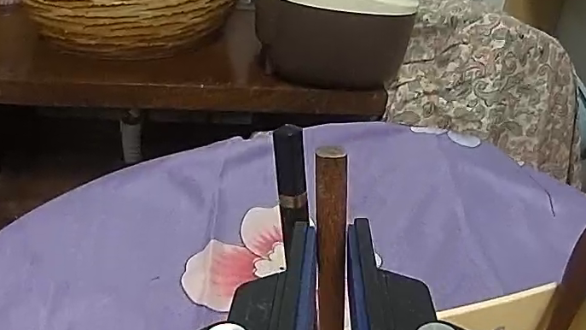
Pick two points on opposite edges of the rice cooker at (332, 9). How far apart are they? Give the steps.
True size ≈ 22.1 cm
Edges: (255, 1), (414, 19)
Size in the image = √((414 − 255)² + (19 − 1)²) = 160 px
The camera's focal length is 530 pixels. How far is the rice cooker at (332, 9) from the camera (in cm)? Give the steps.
Depth = focal length × true size / size in the image = 530 × 22.1 / 160 = 73.2 cm
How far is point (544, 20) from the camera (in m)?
1.33
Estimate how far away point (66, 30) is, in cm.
67.1
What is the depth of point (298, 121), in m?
0.76
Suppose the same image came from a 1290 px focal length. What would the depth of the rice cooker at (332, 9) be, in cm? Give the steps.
Depth = focal length × true size / size in the image = 1290 × 22.1 / 160 = 178.2 cm
